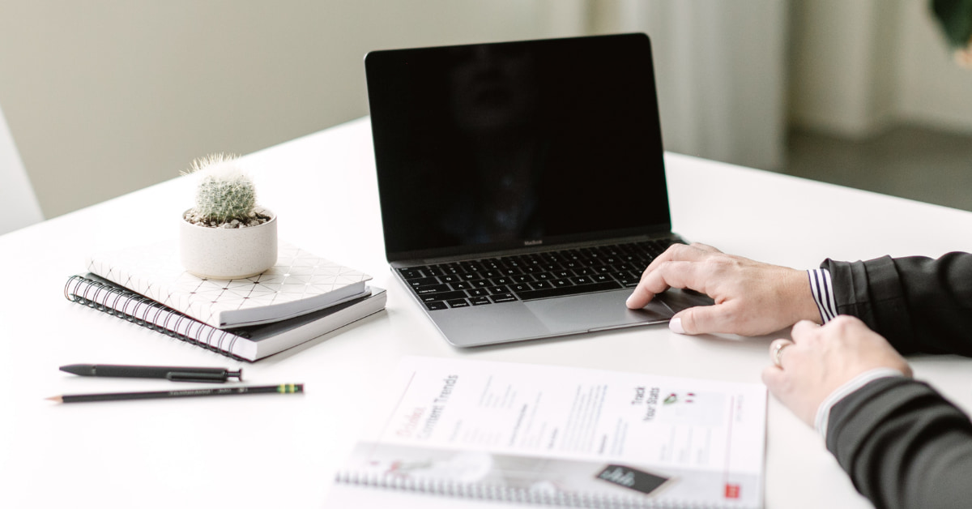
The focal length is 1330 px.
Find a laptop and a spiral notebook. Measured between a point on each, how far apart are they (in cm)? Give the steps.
Laptop: pixel (522, 183), depth ≈ 125.9 cm
Spiral notebook: pixel (210, 335), depth ≈ 105.3 cm
Offset across the image ≈ 28.4 cm
Depth offset = 125.9 − 105.3 = 20.6 cm
Total distance = √(offset across the image² + depth offset²) = √(28.4² + 20.6²) = 35.1 cm
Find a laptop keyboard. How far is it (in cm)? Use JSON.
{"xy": [533, 275], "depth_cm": 117.8}
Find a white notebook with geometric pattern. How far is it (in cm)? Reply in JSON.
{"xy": [232, 296], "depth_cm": 107.1}
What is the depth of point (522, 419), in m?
0.942
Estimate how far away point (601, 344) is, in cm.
106.7
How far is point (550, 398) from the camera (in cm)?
97.1
